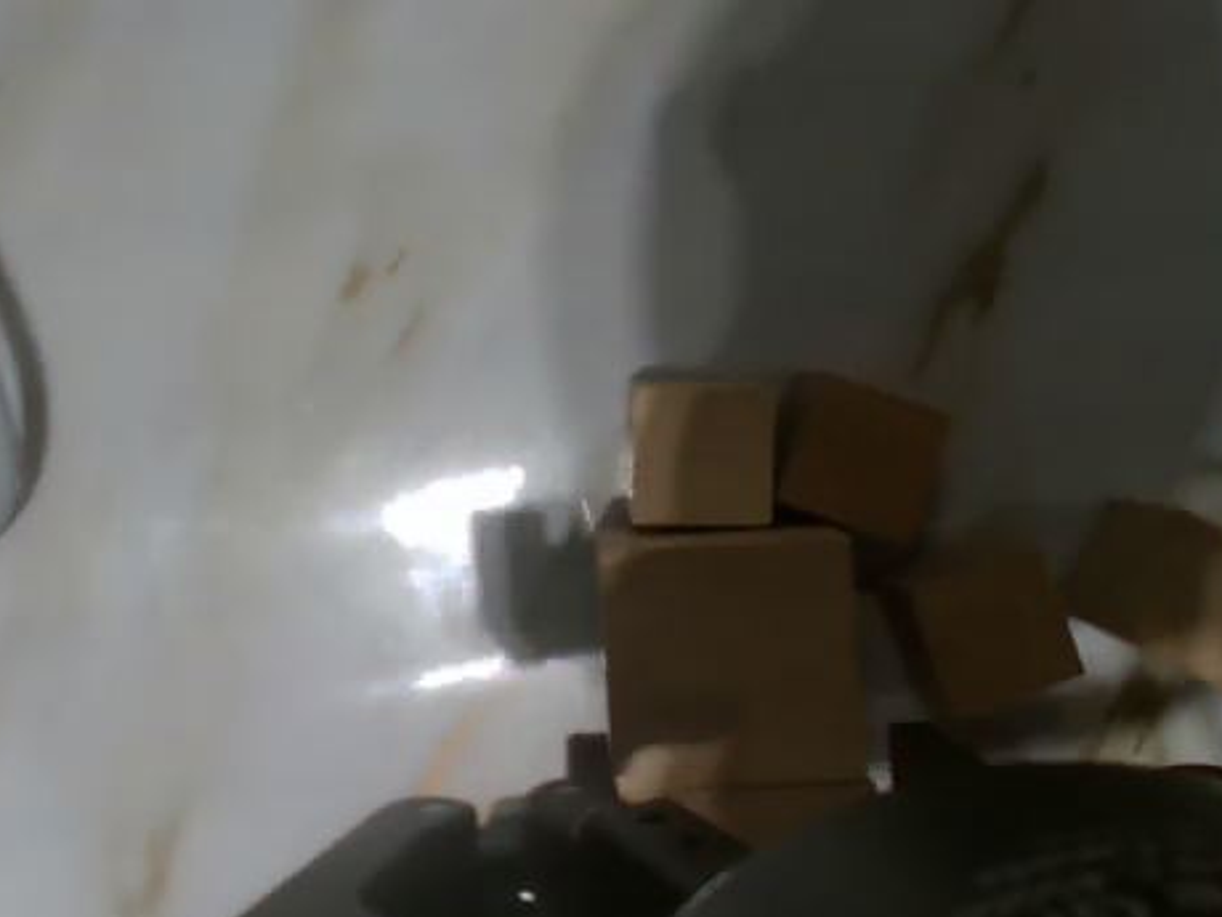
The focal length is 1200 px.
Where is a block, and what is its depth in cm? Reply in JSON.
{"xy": [1172, 583], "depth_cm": 25.2}
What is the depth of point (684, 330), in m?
0.281
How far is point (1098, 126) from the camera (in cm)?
27.7
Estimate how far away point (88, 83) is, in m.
0.281
